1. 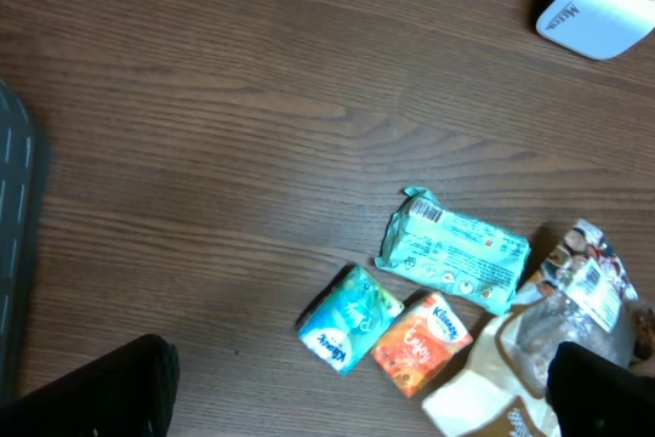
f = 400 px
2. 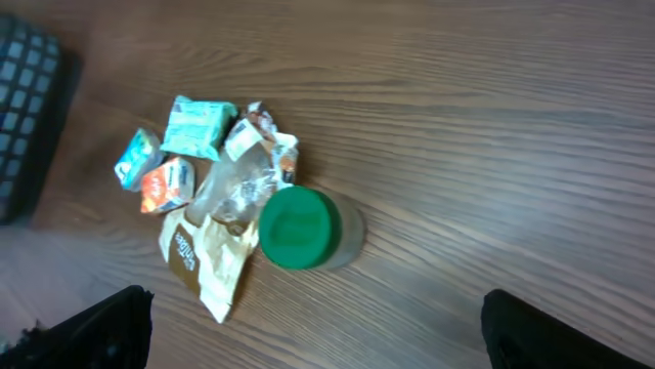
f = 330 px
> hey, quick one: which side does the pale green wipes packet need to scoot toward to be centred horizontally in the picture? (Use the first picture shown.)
left
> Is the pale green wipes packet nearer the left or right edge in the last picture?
left
